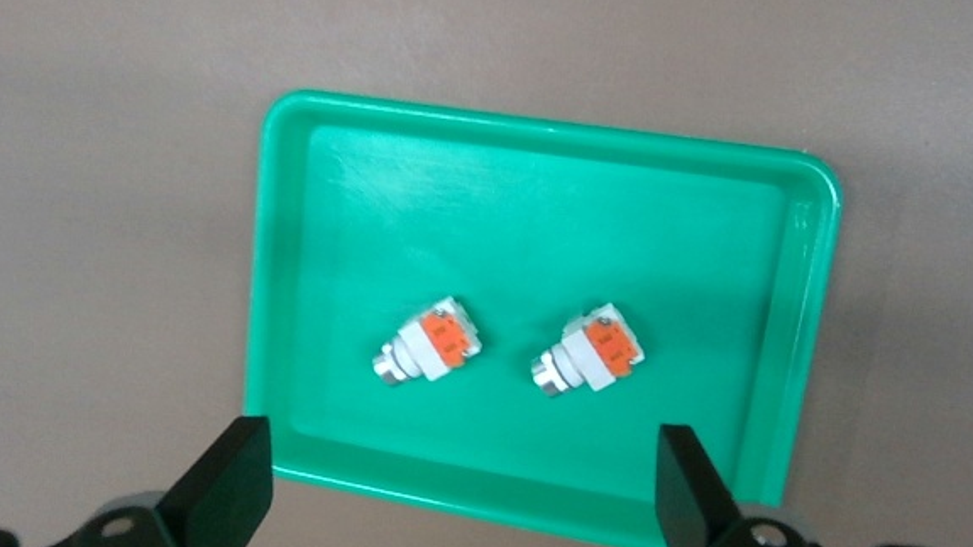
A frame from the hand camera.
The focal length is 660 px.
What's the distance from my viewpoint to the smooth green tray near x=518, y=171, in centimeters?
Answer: The depth is 40 cm.
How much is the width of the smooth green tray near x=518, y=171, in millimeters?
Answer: I'd say 340 mm.
